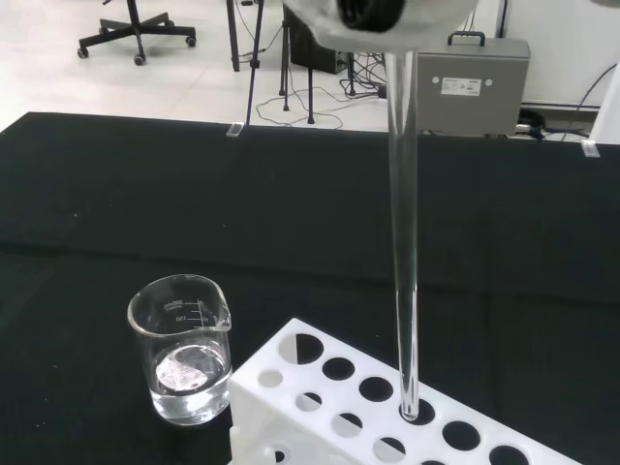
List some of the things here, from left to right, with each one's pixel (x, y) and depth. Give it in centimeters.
1. black office chair: [109, 30]; 350.1 cm
2. glass beaker: [180, 324]; 47.0 cm
3. white test tube rack: [342, 407]; 36.4 cm
4. gray case: [466, 87]; 226.1 cm

